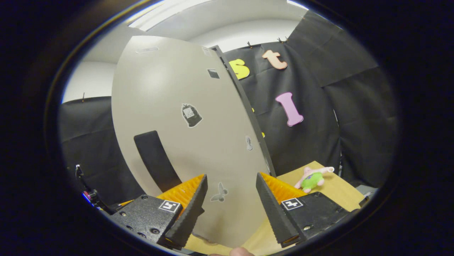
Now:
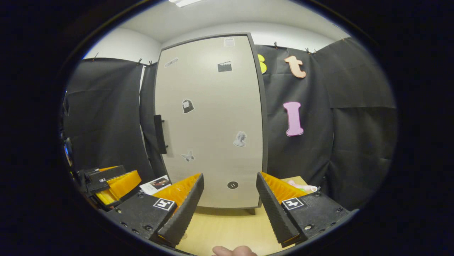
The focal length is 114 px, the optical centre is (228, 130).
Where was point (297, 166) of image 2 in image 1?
[309, 151]
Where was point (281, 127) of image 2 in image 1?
[280, 120]
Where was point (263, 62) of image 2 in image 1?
[243, 65]
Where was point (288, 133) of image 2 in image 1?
[289, 124]
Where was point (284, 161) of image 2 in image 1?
[296, 151]
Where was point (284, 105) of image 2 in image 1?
[277, 99]
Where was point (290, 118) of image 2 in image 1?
[286, 109]
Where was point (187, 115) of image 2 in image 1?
[193, 130]
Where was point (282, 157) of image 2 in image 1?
[292, 148]
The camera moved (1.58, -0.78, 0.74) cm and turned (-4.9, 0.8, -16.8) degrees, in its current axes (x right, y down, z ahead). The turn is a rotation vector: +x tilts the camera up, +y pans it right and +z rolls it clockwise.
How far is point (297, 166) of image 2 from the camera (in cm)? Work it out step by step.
Match in image 1: (309, 151)
Lens distortion: too large to triangulate
Estimated depth ≈ 65.6 cm
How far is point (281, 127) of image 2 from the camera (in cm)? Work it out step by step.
Match in image 1: (280, 120)
Lens distortion: too large to triangulate
Estimated depth ≈ 67.3 cm
